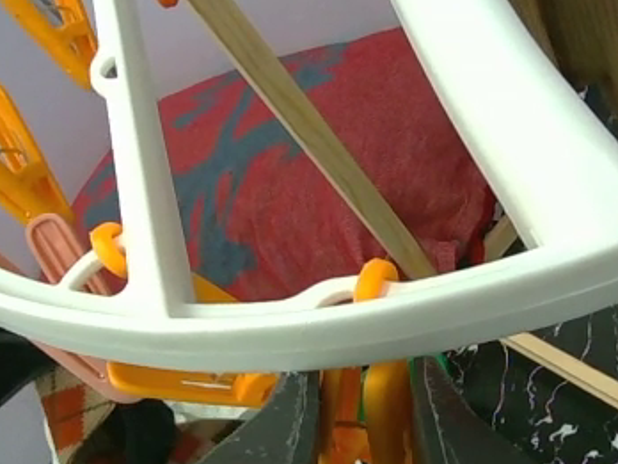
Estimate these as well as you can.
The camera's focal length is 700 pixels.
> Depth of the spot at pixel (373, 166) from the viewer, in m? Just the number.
0.643
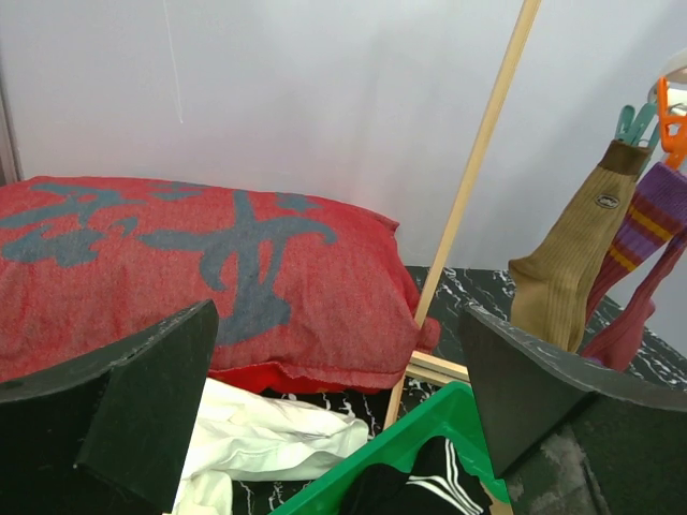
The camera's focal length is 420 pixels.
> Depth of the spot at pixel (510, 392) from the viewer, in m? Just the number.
0.097
